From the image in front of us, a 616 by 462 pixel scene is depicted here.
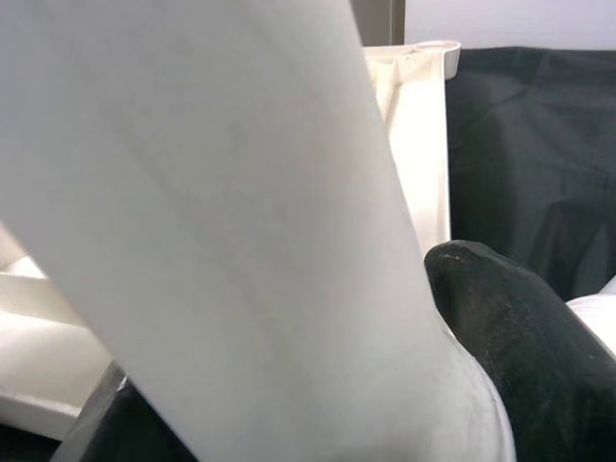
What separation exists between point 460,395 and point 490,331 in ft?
0.04

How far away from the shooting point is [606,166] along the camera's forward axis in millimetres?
344

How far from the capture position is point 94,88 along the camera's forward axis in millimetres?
67

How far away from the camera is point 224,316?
2.27 inches

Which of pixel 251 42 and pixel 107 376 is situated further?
pixel 107 376

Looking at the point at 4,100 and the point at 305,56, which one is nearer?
the point at 305,56

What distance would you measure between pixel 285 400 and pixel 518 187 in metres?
0.33

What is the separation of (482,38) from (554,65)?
9.6 centimetres

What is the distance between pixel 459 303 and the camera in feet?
0.26

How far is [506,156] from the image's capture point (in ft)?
1.23

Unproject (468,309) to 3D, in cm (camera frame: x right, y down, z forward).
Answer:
(3.1, 1.6, 7.5)

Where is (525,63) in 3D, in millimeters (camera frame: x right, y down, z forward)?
(281, -211, 502)

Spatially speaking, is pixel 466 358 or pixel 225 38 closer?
pixel 225 38

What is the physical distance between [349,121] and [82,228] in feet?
0.18

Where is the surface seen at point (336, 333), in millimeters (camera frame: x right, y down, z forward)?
(5, 18, 63)

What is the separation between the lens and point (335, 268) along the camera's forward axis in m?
0.06

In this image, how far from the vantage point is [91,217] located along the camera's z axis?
7.1 cm

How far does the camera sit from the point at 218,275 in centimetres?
5.6

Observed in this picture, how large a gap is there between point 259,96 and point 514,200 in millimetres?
320

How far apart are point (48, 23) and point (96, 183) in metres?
0.05

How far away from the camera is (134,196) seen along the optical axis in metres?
0.04
